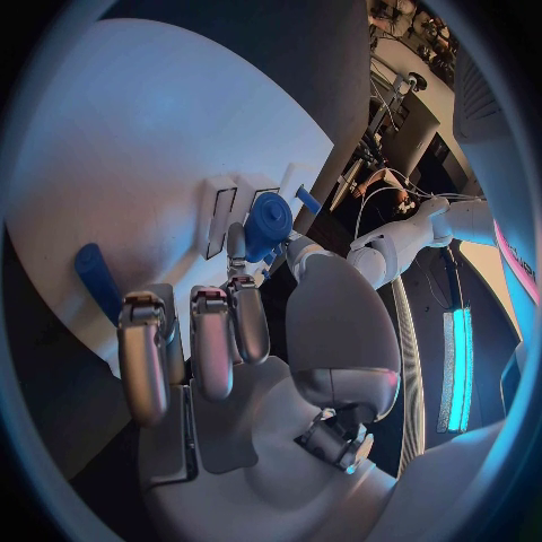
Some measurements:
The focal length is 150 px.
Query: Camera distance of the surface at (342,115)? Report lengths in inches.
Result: 8.0 in
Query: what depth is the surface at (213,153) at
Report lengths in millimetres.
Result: 81 mm
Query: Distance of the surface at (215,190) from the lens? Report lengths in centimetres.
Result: 8.9 cm
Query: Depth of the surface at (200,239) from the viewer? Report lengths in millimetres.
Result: 117 mm
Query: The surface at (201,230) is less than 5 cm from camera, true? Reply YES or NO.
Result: NO
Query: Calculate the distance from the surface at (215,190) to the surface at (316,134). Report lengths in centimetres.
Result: 17.1 cm
